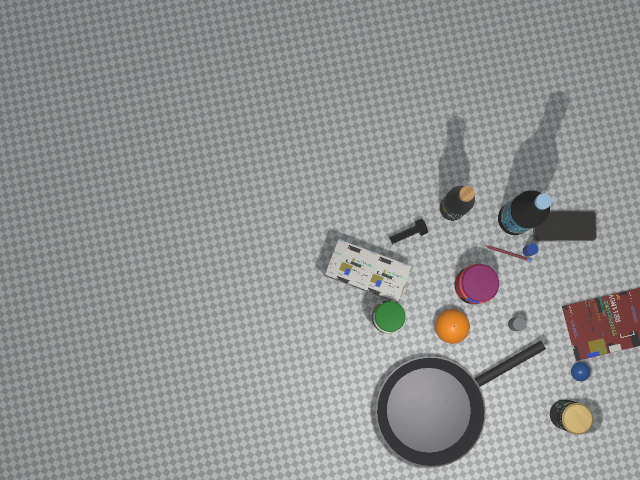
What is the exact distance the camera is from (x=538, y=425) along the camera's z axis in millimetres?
2168

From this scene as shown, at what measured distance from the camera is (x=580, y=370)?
2.14 metres

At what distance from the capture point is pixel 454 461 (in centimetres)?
211.8

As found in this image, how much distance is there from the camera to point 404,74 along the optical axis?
88.37 inches

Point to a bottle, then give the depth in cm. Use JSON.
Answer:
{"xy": [457, 202], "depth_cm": 204.0}

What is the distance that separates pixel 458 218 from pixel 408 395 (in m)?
0.41

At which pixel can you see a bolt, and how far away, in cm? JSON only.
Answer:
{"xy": [411, 231], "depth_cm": 218.7}

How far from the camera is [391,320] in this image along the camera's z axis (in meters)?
2.08

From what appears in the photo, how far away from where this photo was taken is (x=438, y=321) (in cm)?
213.9

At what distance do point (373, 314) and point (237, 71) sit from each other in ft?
2.12

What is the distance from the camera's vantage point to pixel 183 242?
2211mm

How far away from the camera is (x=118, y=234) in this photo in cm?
221.4

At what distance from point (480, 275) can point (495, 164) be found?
0.938 feet

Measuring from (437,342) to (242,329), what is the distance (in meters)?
0.44

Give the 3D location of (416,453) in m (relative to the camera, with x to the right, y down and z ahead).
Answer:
(0.213, 0.471, 2.151)

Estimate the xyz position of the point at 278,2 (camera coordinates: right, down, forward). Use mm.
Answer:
(-96, -551, 2263)
